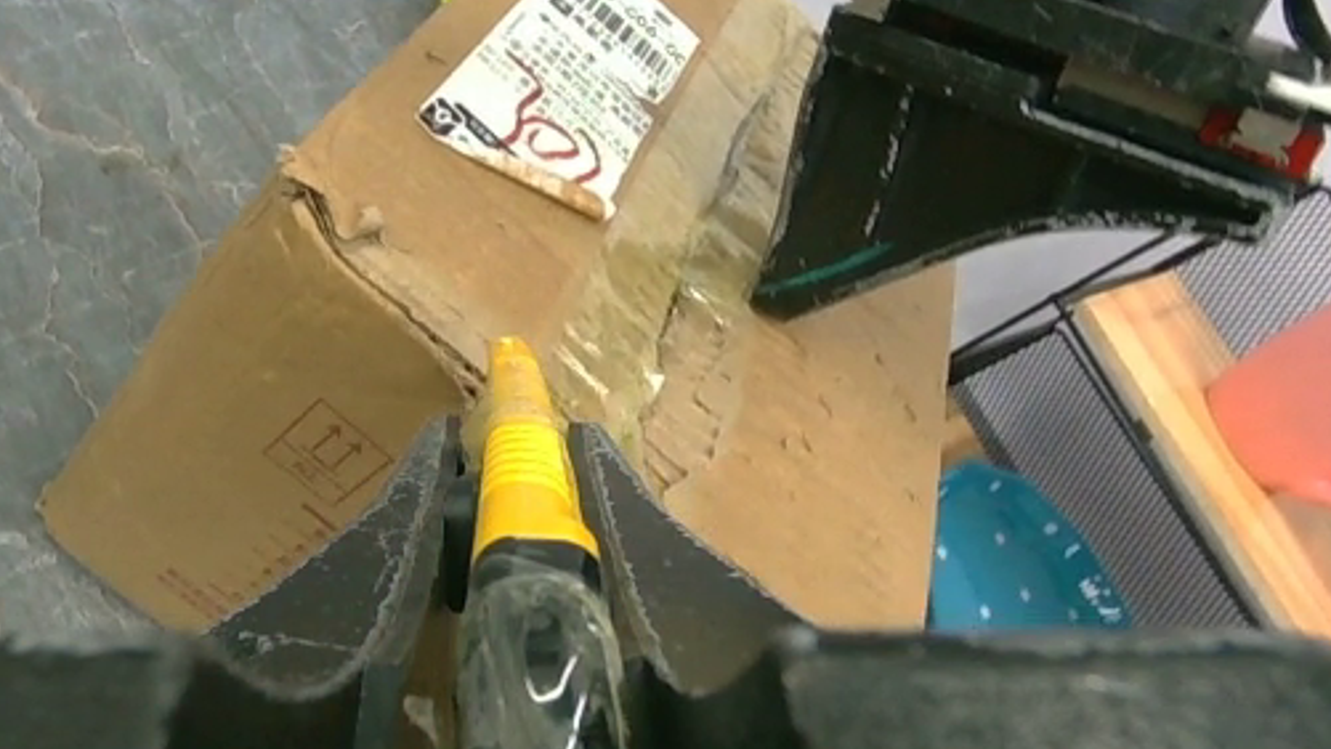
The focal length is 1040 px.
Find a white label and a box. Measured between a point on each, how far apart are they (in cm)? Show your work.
White label: pixel (556, 94), depth ≈ 27.6 cm
Box: pixel (338, 320), depth ≈ 21.4 cm
Offset across the image ≈ 7.5 cm
Depth offset = 27.6 − 21.4 = 6.2 cm
Distance = √(offset across the image² + depth offset²) = √(7.5² + 6.2²) = 9.7 cm
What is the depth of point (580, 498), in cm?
11.4
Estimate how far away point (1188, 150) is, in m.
0.21
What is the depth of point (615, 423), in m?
0.22
